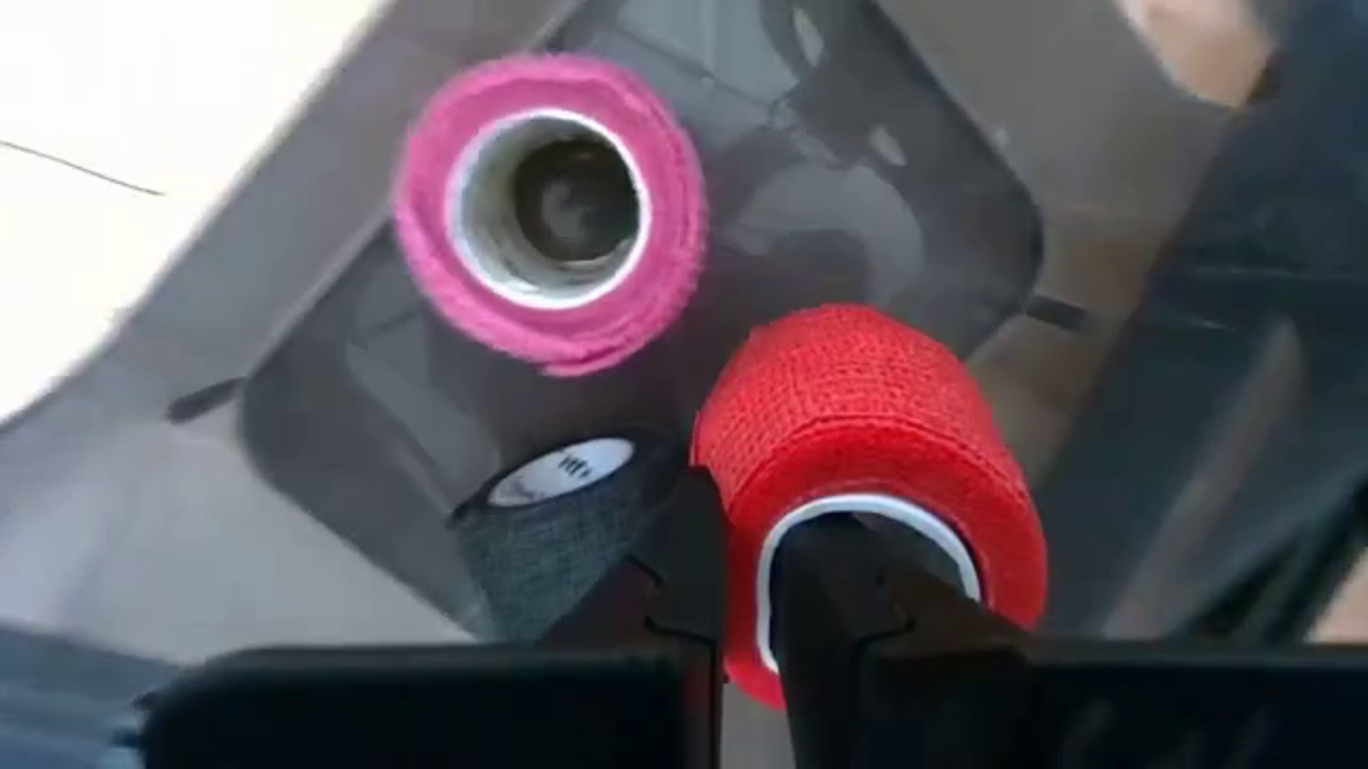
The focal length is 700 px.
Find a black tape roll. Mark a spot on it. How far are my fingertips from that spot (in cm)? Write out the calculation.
Where the fingertips would meet: pixel (748, 502), depth ~ 10.9 cm
Black tape roll: pixel (548, 524), depth ~ 13.4 cm
Forward = object depth - fingertip depth = 13.4 - 10.9 = 2.5 cm
Right of the fingertips ~ -3.6 cm
Down from the fingertips ~ 0.9 cm
Distance = sqrt(forward**2 + right**2 + down**2) = sqrt(2.5**2 + (-3.6)**2 + 0.9**2) = 4.5 cm
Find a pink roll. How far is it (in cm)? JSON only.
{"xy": [567, 319], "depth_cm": 10.3}
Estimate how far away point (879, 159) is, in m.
0.160
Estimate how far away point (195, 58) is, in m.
0.151
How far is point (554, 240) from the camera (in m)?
0.153
